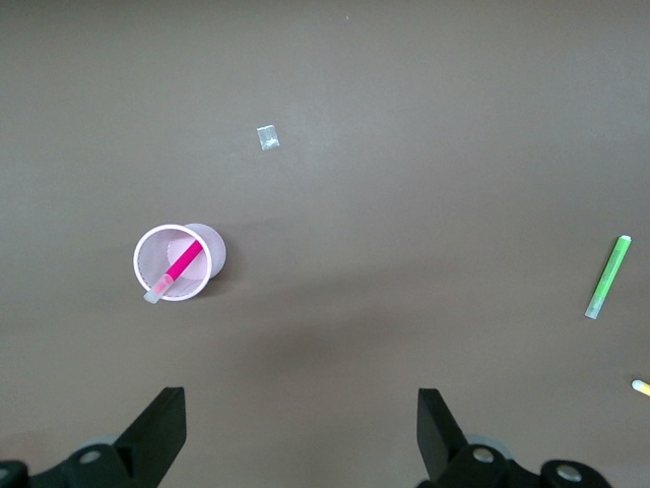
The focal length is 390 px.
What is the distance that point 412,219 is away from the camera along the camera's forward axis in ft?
1.823

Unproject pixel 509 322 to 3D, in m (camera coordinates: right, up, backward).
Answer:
(0.269, -0.110, -0.582)

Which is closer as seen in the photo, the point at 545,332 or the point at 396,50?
the point at 396,50

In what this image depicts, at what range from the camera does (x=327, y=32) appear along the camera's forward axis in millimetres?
517

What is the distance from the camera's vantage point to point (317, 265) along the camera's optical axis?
558 millimetres

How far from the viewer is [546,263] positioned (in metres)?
0.573

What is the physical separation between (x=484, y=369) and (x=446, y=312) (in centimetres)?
11.0

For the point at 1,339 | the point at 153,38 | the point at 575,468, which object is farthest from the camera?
the point at 1,339

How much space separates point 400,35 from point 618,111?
1.064 ft

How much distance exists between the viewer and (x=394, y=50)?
0.524m

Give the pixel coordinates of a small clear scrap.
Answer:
(267, 137)

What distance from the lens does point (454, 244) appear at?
56.3cm

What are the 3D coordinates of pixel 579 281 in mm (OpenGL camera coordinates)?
(372, -48, -578)

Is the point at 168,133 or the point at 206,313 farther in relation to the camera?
the point at 206,313

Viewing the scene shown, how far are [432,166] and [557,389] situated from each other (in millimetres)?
394

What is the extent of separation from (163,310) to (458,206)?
0.444 metres

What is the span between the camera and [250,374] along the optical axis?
57.5cm

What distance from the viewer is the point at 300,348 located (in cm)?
57.3
